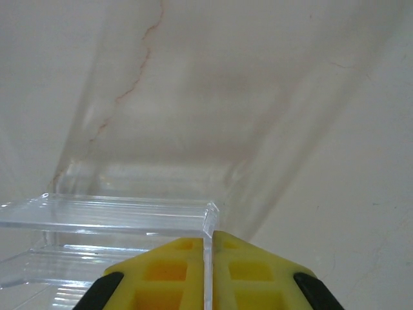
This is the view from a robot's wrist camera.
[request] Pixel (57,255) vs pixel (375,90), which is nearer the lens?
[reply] Pixel (375,90).
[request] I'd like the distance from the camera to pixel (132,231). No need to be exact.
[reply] Approximately 0.14 m.
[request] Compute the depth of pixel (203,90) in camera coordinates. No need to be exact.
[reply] Approximately 0.13 m.
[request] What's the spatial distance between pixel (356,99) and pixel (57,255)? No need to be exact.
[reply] Approximately 0.20 m.
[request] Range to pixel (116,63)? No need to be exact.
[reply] Approximately 0.13 m.
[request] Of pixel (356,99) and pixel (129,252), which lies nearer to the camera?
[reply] Pixel (356,99).
